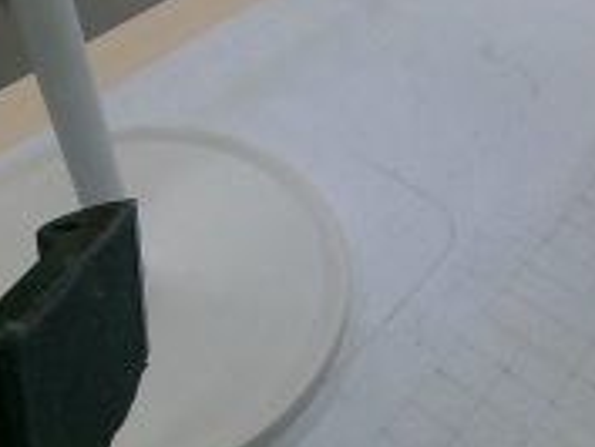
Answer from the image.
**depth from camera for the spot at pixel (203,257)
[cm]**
35.0 centimetres

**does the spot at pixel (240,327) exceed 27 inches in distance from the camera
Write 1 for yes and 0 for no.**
0

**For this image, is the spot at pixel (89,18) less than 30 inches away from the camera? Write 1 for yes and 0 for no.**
0

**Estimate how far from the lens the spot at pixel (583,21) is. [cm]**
49.7 centimetres

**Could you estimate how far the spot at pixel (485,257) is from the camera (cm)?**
36.2 centimetres

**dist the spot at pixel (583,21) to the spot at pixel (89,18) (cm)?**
135.0 centimetres

